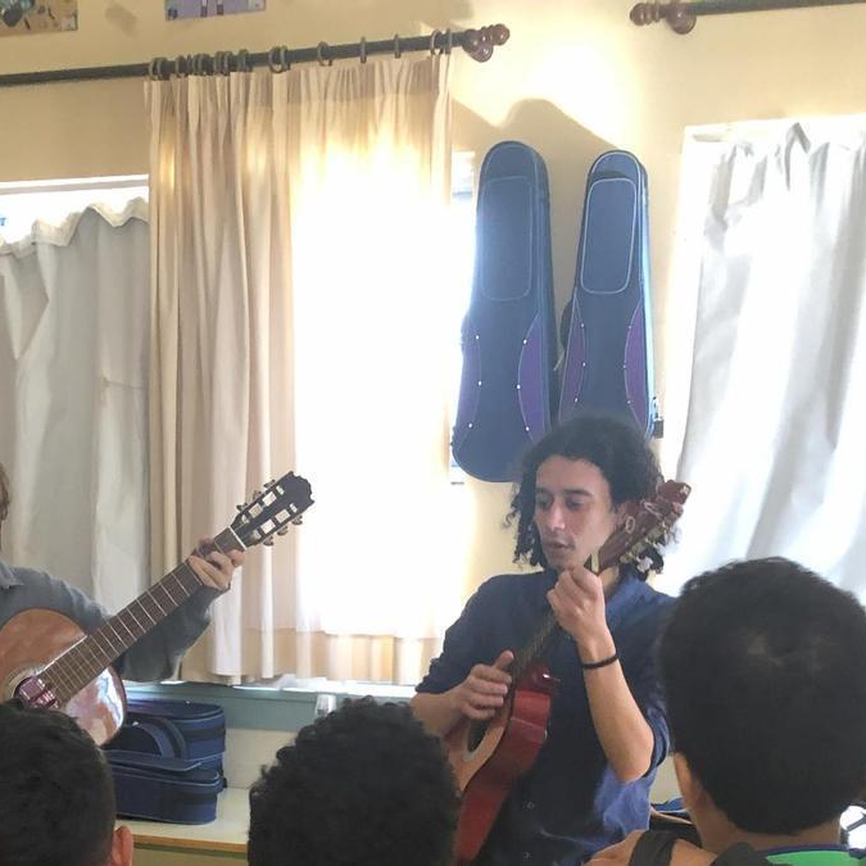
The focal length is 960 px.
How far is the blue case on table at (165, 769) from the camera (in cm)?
229.5
